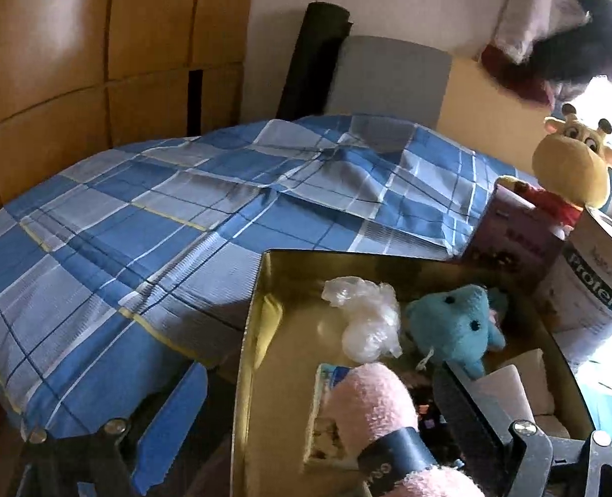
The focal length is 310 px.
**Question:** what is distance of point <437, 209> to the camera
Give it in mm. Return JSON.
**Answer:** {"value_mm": 497}

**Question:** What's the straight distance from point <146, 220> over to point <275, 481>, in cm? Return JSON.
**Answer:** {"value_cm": 36.5}

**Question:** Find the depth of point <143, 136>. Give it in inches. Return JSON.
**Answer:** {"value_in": 33.8}

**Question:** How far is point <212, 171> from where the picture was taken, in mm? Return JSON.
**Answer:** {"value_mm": 531}

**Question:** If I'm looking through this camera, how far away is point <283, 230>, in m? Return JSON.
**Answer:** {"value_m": 0.397}

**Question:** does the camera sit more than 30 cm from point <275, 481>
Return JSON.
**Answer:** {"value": false}

